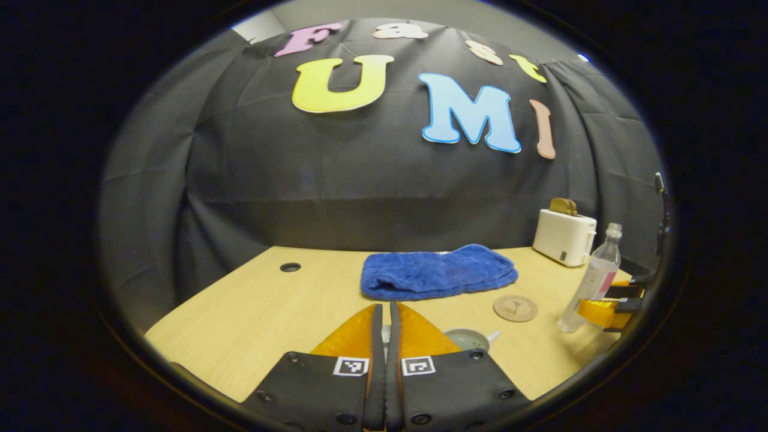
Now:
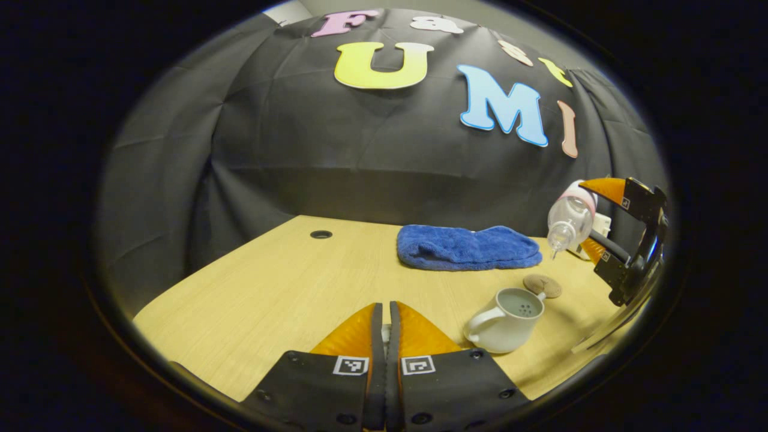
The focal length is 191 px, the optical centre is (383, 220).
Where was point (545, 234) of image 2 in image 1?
[526, 243]
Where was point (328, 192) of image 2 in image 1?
[296, 222]
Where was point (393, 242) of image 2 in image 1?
[359, 273]
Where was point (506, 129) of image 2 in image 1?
[474, 140]
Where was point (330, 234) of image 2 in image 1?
[299, 266]
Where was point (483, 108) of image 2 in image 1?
[447, 120]
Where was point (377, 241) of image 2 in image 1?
[342, 272]
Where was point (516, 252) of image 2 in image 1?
[487, 274]
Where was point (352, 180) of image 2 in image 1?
[317, 210]
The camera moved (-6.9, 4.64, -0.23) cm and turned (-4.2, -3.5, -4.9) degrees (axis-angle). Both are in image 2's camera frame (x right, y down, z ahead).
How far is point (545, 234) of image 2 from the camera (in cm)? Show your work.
In image 1: (526, 243)
Lens distortion: too large to triangulate
Depth by eye ~ 59.5 cm
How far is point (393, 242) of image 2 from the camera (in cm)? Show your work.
In image 1: (359, 273)
Lens distortion: too large to triangulate
Depth by eye ~ 49.5 cm
